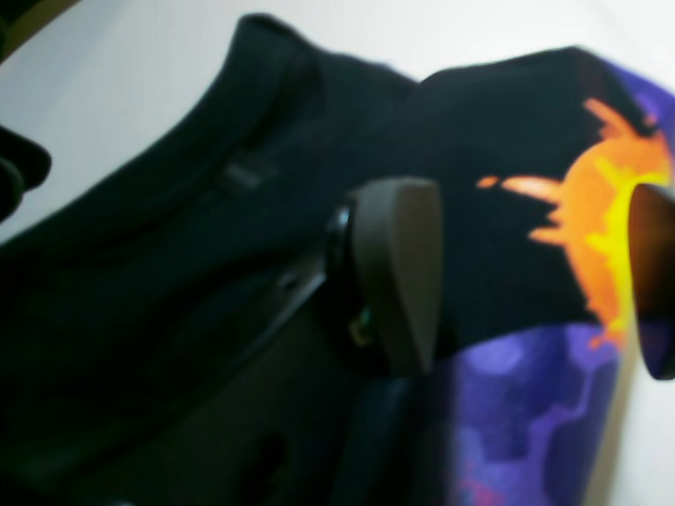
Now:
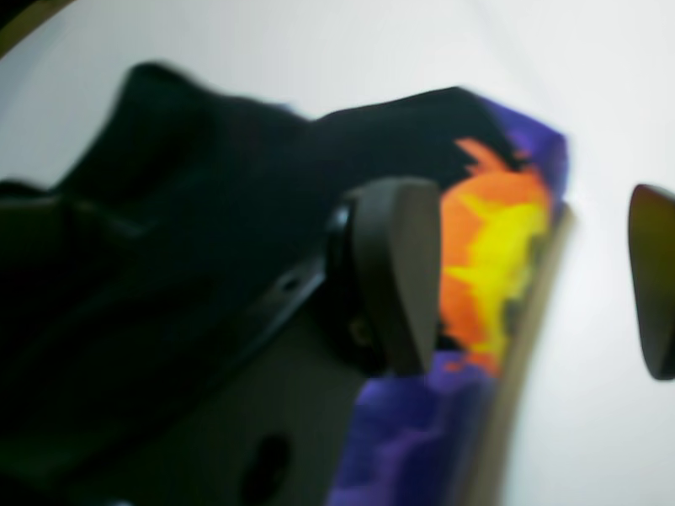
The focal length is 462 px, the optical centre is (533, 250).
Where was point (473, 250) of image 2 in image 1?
[607, 219]
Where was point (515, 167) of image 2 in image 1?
[644, 133]
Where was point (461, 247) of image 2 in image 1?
[596, 215]
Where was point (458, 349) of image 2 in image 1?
[598, 324]
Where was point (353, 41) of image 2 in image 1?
[445, 4]
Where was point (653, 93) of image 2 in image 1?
out of view
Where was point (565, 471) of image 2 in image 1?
out of view
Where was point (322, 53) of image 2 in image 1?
[414, 15]
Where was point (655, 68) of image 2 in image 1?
out of view
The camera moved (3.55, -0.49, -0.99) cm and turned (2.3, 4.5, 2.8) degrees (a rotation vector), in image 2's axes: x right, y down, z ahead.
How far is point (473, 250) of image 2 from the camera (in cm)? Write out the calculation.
In image 1: (607, 219)
Lens distortion: small
Corrected for the turn = (607, 219) rotated by (-2.3, -4.5, -2.8) degrees = (569, 235)
Disparity in x = 569 - 473 = 96 px
Pixels from centre = 569 - 533 = 36 px
Depth = (focal length * move right - pixels from centre * move ahead) / disparity = (462 * 3.55 - 36 * (-0.99)) / 96 = (1640.1 - (-35.64)) / 96 = 1675.74 / 96 = 17.5 cm
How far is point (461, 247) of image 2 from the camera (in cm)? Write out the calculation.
In image 1: (596, 215)
Lens distortion: small
Corrected for the turn = (596, 215) rotated by (-2.3, -4.5, -2.8) degrees = (558, 232)
Disparity in x = 558 - 461 = 97 px
Pixels from centre = 558 - 533 = 25 px
Depth = (focal length * move right - pixels from centre * move ahead) / disparity = (462 * 3.55 - 25 * (-0.99)) / 97 = (1640.1 - (-24.75)) / 97 = 1664.85 / 97 = 17.2 cm
